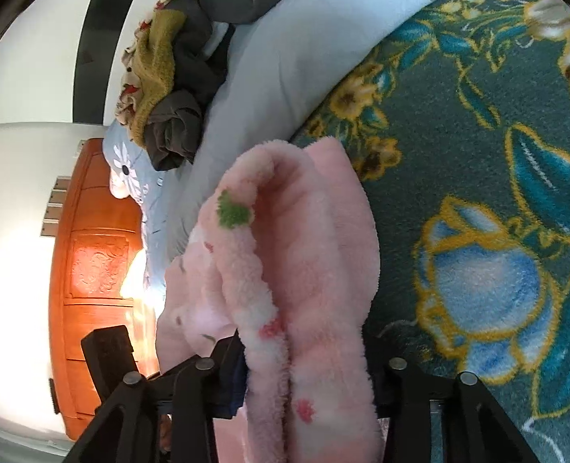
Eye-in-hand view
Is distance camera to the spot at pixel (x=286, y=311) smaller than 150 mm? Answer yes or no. Yes.
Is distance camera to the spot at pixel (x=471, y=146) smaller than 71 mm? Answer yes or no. No.
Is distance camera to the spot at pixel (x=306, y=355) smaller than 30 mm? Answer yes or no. No.
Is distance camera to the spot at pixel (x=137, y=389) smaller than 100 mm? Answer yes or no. Yes.
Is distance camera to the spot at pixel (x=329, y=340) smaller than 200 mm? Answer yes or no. Yes.
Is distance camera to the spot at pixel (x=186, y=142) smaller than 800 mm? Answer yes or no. Yes.
